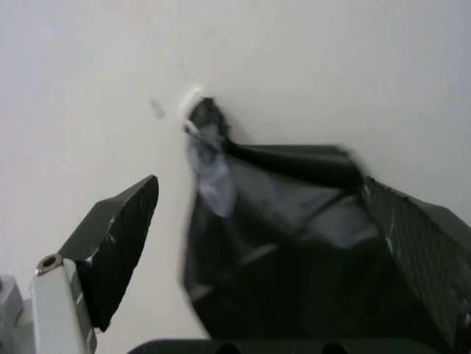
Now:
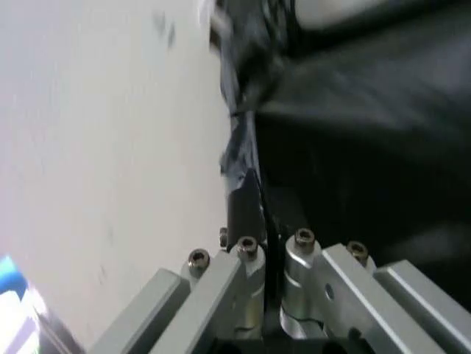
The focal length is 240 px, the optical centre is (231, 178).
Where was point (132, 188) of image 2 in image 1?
[105, 186]
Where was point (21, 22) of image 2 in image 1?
[37, 41]
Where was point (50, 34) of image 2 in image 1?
[62, 61]
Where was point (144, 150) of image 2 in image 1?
[122, 163]
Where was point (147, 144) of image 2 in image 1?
[126, 160]
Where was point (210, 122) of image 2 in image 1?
[173, 161]
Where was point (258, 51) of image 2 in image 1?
[206, 144]
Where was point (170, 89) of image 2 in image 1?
[150, 133]
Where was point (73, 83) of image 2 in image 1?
[73, 100]
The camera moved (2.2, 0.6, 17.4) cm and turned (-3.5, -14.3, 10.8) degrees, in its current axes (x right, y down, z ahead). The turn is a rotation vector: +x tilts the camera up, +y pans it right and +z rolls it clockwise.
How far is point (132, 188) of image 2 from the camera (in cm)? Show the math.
In image 1: (105, 186)
Lens distortion: small
With the camera's turn undone = (105, 186) rotated by (3.5, 14.3, -10.8) degrees = (176, 187)
Disparity in x = 176 - 132 = 44 px
Pixels from centre = 176 - 231 = -55 px
Depth = (focal length · move right - pixels from centre · move ahead) / disparity = (240 · 2.2 - (-55) · 17.4) / 44 = (528 - (-957)) / 44 = 1485 / 44 = 33.8 cm
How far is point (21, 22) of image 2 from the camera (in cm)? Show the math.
In image 1: (37, 41)
Lens distortion: small, but non-square pixels can throw off triangulation
Estimated depth ≈ 33.7 cm
